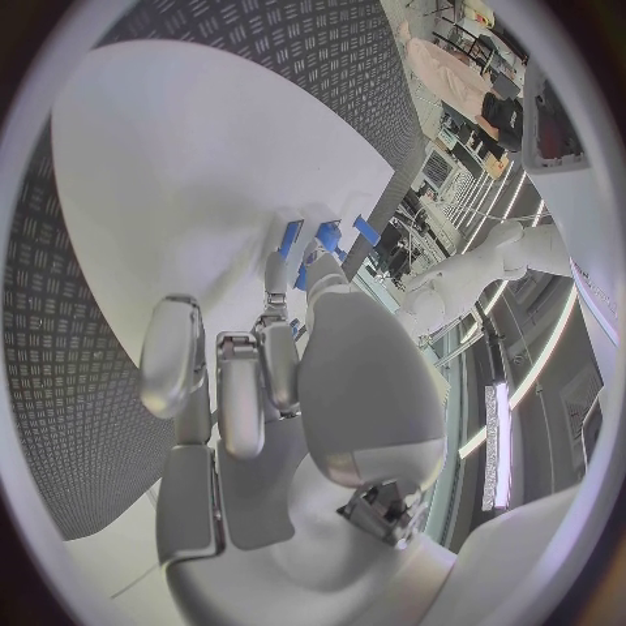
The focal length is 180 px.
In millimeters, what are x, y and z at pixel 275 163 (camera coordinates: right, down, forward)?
(-18, -69, 87)

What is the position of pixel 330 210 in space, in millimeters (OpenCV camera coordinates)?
(23, -81, 162)

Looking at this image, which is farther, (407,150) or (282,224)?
(407,150)

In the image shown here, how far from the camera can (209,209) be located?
0.242 feet

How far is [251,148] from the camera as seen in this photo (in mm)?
69

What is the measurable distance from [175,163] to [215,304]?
8.9 centimetres

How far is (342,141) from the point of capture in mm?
115

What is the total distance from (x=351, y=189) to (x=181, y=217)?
176 mm

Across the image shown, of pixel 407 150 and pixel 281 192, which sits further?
pixel 407 150

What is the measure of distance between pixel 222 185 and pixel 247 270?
0.06 metres

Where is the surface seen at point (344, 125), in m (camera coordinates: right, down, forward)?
(0.029, -0.116, 0.105)

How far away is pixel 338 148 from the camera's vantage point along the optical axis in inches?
4.58

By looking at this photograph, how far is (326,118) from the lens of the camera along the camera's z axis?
0.09 metres

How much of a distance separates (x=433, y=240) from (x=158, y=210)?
0.93m

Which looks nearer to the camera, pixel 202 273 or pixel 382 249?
pixel 202 273

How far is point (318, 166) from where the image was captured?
0.12 metres

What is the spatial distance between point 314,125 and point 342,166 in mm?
59

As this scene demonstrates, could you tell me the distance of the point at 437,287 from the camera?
31.6cm

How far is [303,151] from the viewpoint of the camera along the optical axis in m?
0.10

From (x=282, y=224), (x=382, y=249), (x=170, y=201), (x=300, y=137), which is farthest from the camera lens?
(x=382, y=249)

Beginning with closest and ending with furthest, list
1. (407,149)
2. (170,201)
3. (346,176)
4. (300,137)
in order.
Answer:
(170,201), (300,137), (346,176), (407,149)

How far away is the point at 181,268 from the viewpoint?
8.0cm

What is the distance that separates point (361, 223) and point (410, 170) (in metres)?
0.30
